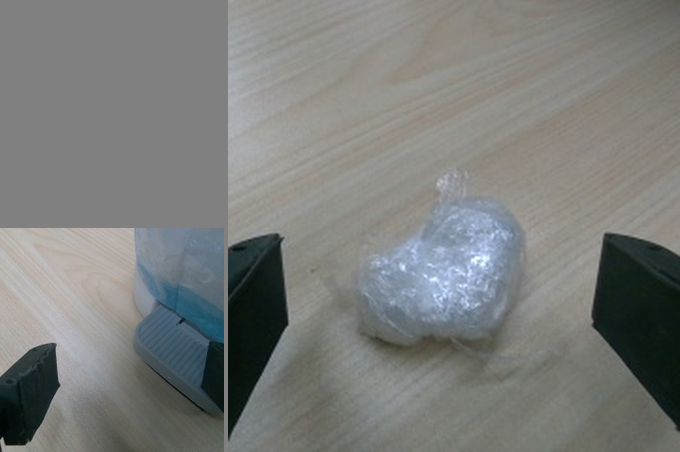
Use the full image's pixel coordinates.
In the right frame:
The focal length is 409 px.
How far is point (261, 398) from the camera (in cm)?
10.3
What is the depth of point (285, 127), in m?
0.157
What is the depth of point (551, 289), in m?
0.119
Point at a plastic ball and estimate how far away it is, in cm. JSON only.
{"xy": [443, 274], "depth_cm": 10.3}
